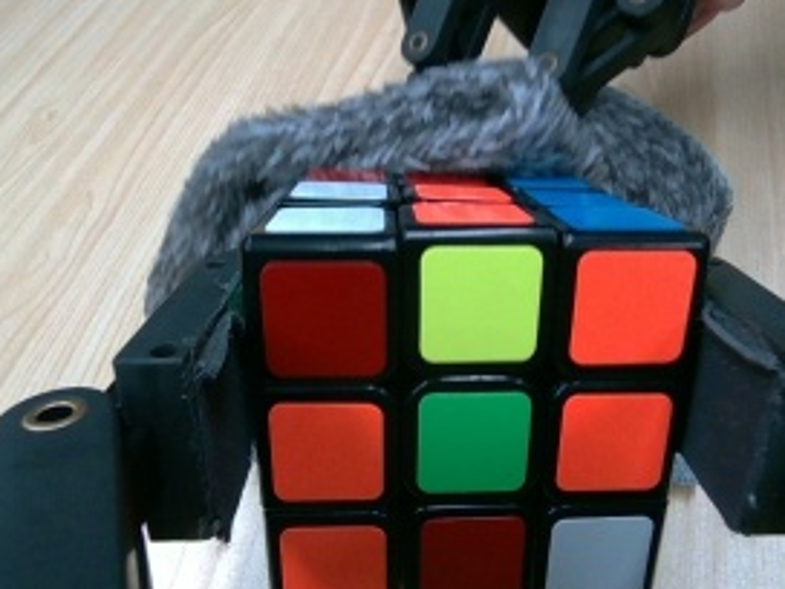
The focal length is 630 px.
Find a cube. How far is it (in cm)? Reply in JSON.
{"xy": [474, 405], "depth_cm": 8.1}
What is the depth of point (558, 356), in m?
0.080
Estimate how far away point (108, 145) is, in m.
0.315
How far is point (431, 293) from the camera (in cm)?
7.6
